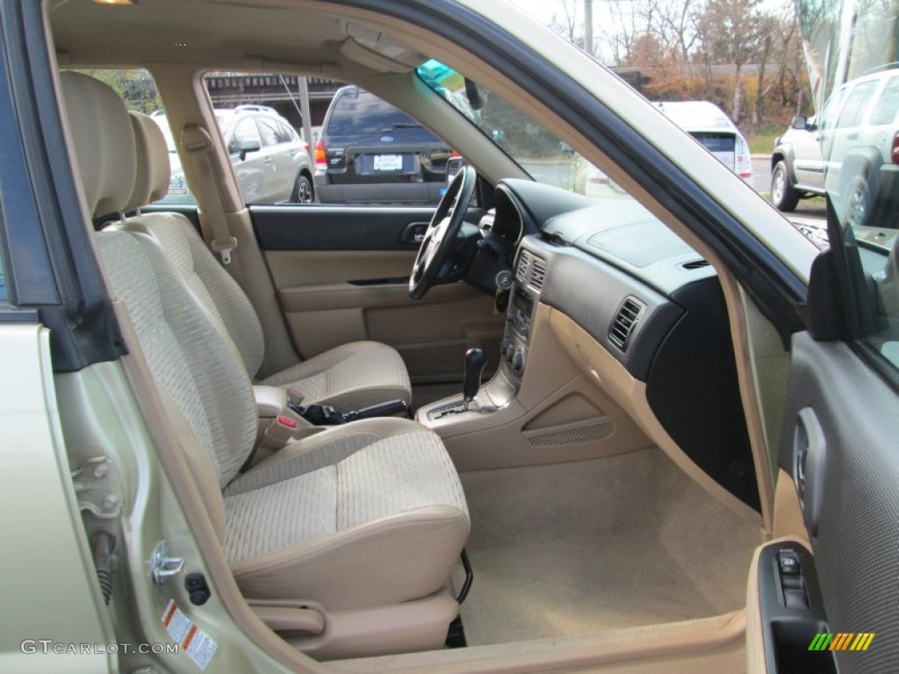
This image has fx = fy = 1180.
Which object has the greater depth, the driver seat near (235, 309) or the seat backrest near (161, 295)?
driver seat

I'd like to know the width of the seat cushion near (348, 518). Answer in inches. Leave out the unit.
17

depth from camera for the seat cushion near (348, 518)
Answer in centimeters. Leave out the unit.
206

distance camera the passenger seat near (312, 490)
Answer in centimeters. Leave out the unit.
220

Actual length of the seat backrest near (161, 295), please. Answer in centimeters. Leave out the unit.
79

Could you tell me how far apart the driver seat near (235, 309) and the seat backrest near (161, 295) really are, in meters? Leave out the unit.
0.75

